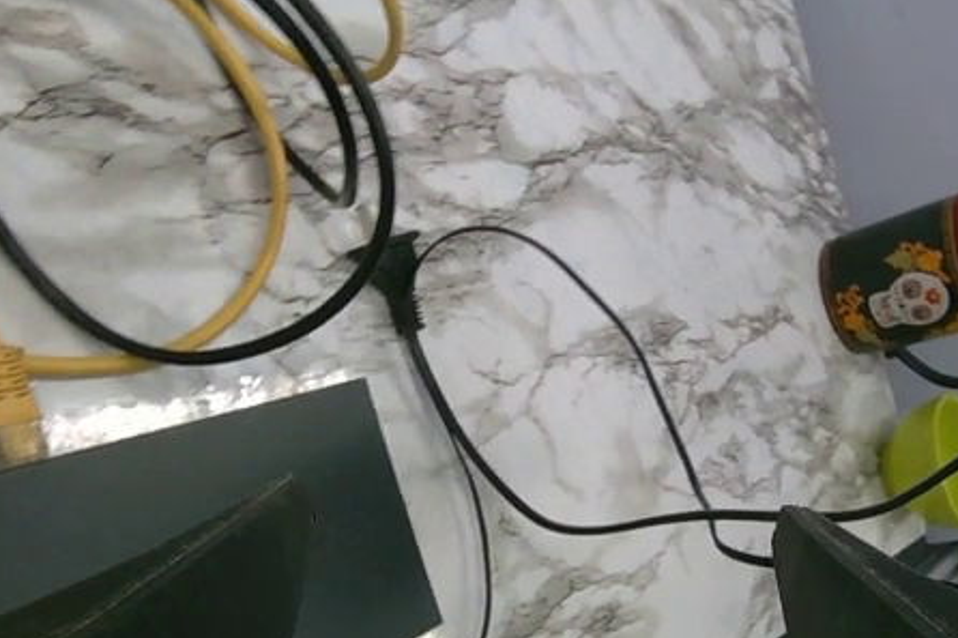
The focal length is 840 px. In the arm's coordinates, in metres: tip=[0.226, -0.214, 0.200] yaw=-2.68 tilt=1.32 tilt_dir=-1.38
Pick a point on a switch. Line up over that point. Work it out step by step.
Switch: at (138, 516)
Going straight down, the gripper lands at: (144, 605)
Error right in the image ≈ -0.014 m
Error up in the image ≈ 0.023 m
Image right, in the arm's axes = (cos(yaw), sin(yaw)) = (cos(-2.68), sin(-2.68)) = (-0.895, -0.445)
Image up, in the arm's axes = (-sin(yaw), cos(yaw)) = (0.445, -0.895)
Move = error right × image right + error up × image up = -0.014 × (-0.895, -0.445) + 0.023 × (0.445, -0.895) = (0.023, -0.014) m
Target = tip + move = (0.226, -0.214) + (0.023, -0.014) = (0.249, -0.228) m
Distance to move = √(0.023² + (-0.014)²) = 0.027 m
Lined up before the move (within 0.02 m)? 0.027 ≥ 0.02, so no
